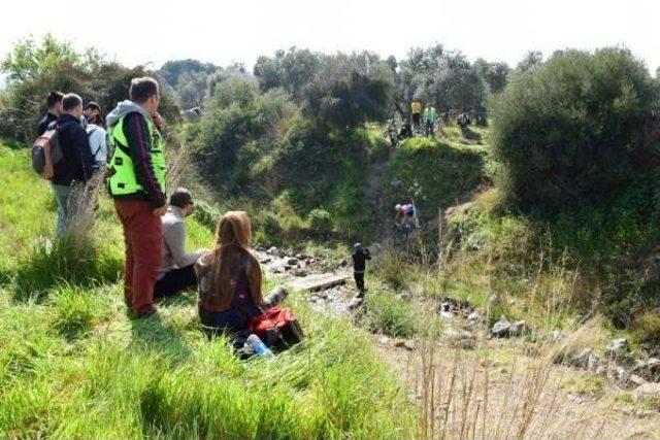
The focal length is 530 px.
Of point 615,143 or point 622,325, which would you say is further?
point 615,143

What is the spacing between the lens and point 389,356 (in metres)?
5.54

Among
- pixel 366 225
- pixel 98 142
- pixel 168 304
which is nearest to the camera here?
pixel 168 304

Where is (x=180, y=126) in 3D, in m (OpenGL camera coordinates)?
(-5.57, 3.51, -19.83)

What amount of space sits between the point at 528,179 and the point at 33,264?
39.4 ft

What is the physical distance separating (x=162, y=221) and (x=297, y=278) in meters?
8.84

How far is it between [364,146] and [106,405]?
64.9ft

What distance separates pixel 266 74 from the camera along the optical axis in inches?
1609

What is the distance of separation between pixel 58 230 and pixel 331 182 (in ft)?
52.2

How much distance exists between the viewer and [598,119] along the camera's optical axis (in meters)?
12.8

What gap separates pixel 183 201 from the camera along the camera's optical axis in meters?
4.70

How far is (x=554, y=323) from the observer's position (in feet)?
7.73

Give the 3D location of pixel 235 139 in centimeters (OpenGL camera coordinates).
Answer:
(-429, 365, -2408)

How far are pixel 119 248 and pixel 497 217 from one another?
36.5 feet

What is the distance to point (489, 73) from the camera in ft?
101

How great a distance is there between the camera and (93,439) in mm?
2299

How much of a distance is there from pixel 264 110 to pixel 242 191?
490cm

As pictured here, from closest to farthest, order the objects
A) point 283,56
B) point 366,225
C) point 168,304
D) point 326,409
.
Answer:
point 326,409 < point 168,304 < point 366,225 < point 283,56

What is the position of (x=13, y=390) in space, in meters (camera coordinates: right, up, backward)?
(-1.55, -0.83, -2.60)

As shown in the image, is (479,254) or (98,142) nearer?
(98,142)

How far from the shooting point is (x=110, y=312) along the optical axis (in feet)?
13.4

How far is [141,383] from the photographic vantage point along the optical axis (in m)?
2.66

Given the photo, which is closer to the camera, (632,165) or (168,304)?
(168,304)
